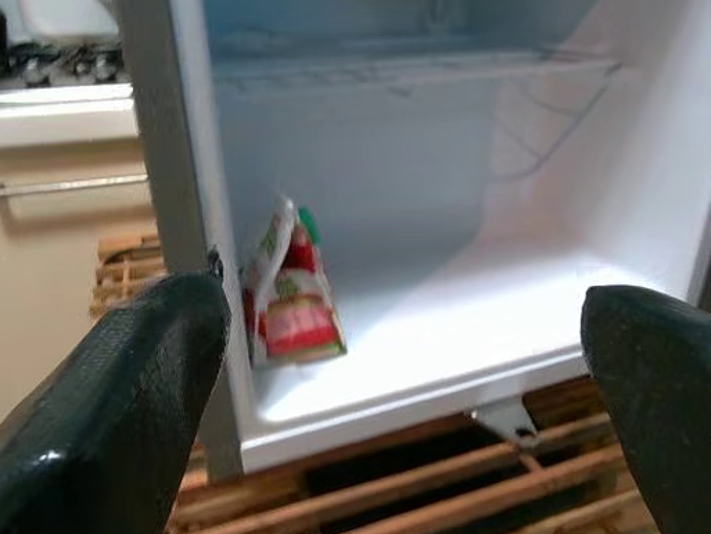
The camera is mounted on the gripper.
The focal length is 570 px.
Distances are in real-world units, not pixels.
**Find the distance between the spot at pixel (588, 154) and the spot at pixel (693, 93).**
approximately 12.0 centimeters

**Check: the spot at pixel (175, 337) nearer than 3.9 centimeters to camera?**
no

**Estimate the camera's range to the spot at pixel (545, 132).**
approximately 55.9 centimeters

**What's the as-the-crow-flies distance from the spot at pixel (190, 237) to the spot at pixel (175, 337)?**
approximately 21.8 centimeters

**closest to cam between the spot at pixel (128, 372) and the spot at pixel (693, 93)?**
the spot at pixel (128, 372)

